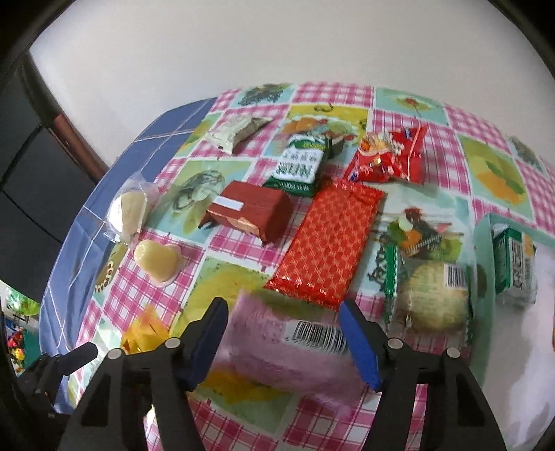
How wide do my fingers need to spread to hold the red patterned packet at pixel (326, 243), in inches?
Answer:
About 2.1 inches across.
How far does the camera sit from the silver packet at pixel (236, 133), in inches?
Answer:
Looks like 9.7 inches.
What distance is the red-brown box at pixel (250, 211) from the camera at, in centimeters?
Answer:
17.2 centimeters from the camera.
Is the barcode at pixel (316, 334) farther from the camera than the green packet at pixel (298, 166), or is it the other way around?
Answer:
That would be the green packet.
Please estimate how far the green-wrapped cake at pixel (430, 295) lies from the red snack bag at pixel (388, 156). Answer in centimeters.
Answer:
That's roughly 11.2 centimeters.
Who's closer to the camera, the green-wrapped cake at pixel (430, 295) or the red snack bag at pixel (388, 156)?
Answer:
The green-wrapped cake sits closer.
